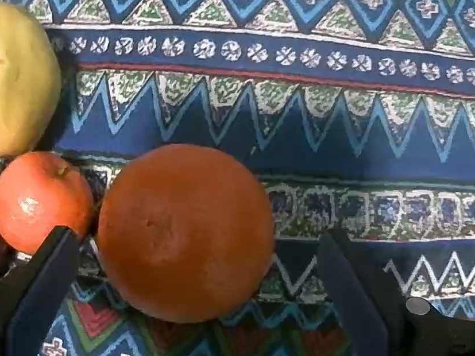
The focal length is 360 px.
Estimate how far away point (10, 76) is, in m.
0.135
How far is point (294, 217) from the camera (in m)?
0.157
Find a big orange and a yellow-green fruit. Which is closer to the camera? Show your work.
Big orange: pixel (186, 225), depth ≈ 10.7 cm
Yellow-green fruit: pixel (1, 70), depth ≈ 13.2 cm
Compare the depths: 10.7 < 13.2
Closer to the camera: big orange
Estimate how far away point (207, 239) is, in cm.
10.6
